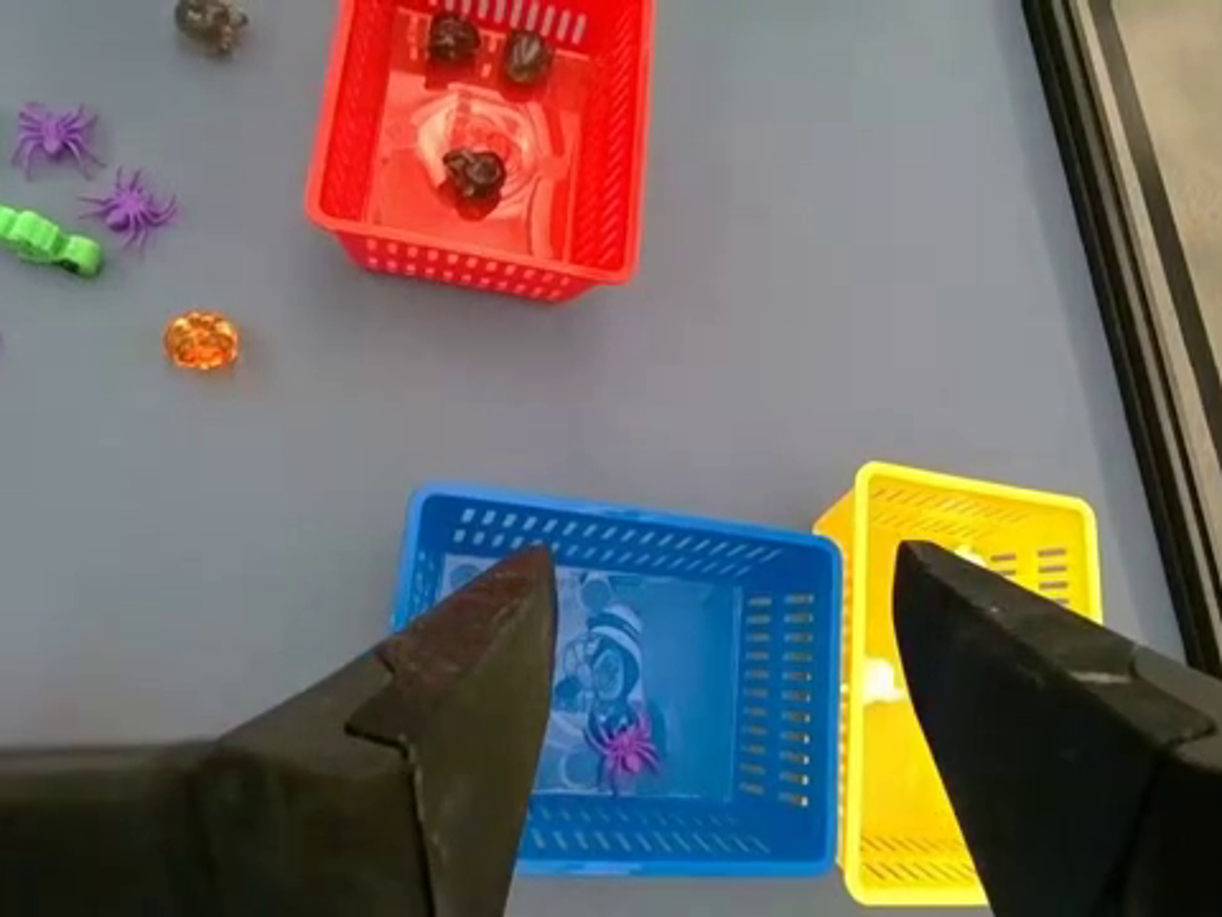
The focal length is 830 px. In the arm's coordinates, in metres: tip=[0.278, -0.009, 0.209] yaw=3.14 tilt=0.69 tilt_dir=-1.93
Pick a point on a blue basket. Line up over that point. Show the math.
Blue basket: pixel (609, 686)
Spot straight below the gripper: (511, 660)
Offset right in the image ~ 0.039 m
Offset up in the image ~ -0.010 m
Image right, in the arm's axes = (cos(yaw), sin(yaw)) = (cos(3.14), sin(3.14)) = (-1.000, 0.002)
Image up, in the arm's axes = (-sin(yaw), cos(yaw)) = (-0.002, -1.000)
Move = offset right * image right + offset up * image up = 0.039 * (-1.000, 0.002) + (-0.010) * (-0.002, -1.000) = (-0.039, 0.010) m
Goal = tip + move = (0.278, -0.009) + (-0.039, 0.010) = (0.239, 0.001) m
Length of the move = sqrt((-0.039)**2 + 0.010**2) = 0.040 m
Lined up already (within 0.02 m)? 0.040 >= 0.02, so no
